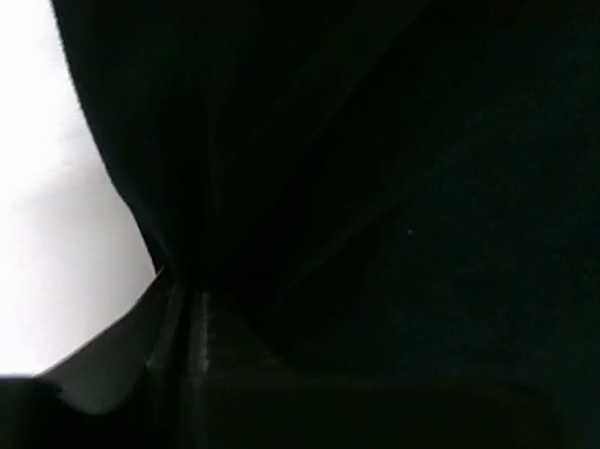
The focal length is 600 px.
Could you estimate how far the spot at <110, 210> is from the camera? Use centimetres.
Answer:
That's 13.7 cm.
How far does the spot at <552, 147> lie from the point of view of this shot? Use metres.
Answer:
About 0.136 m from the camera.
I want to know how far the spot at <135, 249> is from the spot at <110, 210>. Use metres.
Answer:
Roughly 0.012 m in a straight line.
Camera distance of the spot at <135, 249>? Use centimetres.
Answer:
Its depth is about 14.2 cm.
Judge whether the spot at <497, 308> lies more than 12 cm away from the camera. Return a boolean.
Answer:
True
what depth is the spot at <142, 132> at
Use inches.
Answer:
4.8 in or so.
